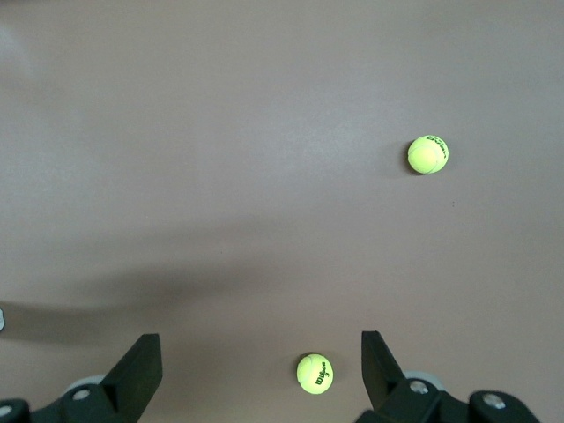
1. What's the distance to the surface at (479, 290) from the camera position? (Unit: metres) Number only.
0.668
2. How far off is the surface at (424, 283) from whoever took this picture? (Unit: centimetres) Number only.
66.5
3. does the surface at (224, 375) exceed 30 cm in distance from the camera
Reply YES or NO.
YES
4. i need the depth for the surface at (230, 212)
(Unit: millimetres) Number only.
643
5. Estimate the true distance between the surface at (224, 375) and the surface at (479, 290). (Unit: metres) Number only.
0.535
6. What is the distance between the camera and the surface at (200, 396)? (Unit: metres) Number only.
0.682
